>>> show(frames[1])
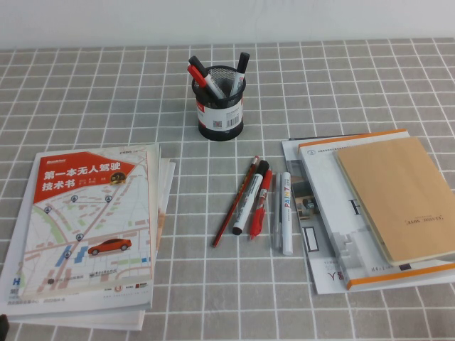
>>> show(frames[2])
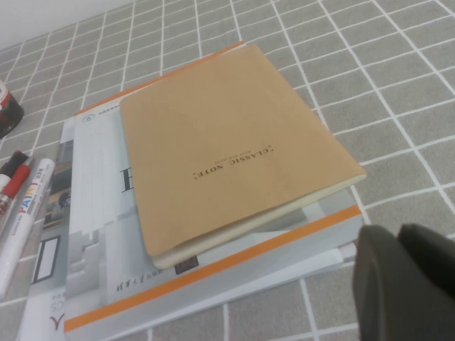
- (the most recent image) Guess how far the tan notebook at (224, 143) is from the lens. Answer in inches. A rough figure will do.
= 14
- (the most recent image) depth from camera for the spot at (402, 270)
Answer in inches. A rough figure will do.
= 4
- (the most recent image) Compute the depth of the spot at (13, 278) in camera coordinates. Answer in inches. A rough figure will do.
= 14
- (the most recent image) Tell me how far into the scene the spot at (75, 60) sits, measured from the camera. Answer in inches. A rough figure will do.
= 25
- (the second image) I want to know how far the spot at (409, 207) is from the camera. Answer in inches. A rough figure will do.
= 11
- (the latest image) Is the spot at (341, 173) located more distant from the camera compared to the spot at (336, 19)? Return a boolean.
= false
